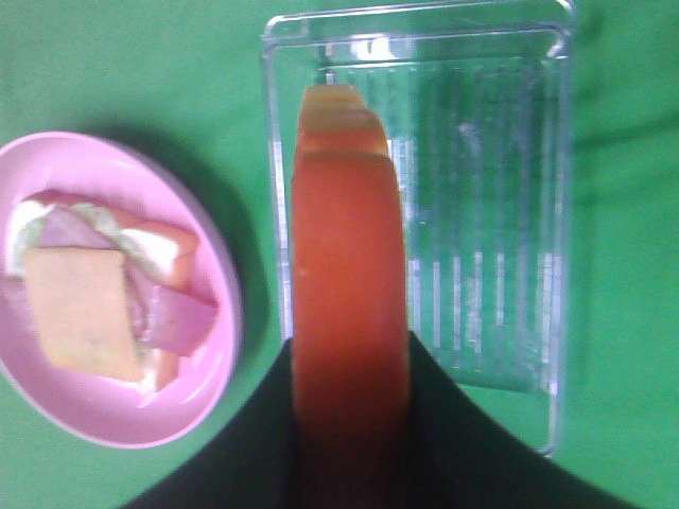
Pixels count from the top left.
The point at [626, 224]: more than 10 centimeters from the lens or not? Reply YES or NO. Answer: YES
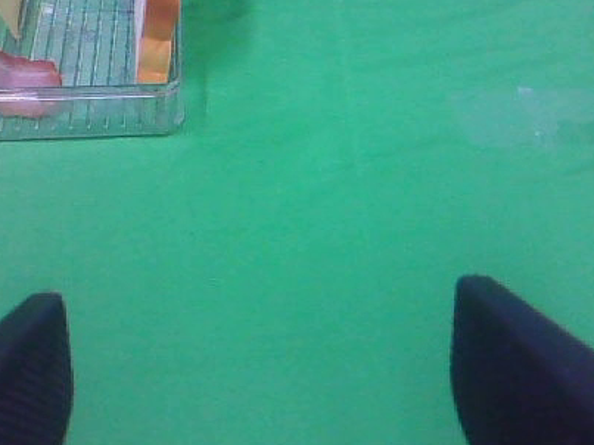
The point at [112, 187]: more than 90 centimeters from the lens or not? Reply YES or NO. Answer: NO
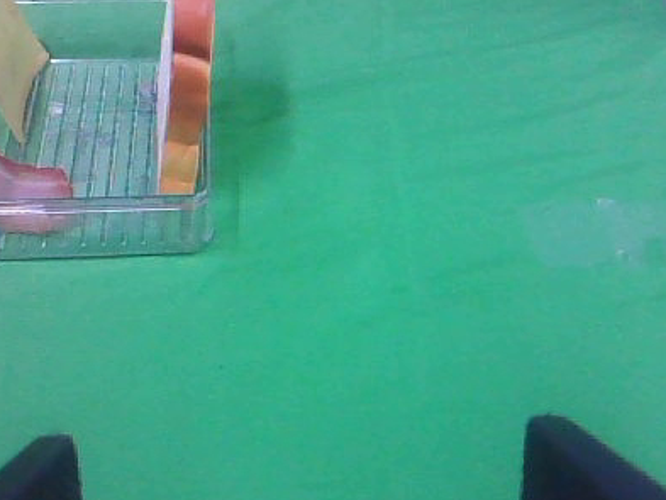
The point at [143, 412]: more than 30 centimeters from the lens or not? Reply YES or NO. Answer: YES
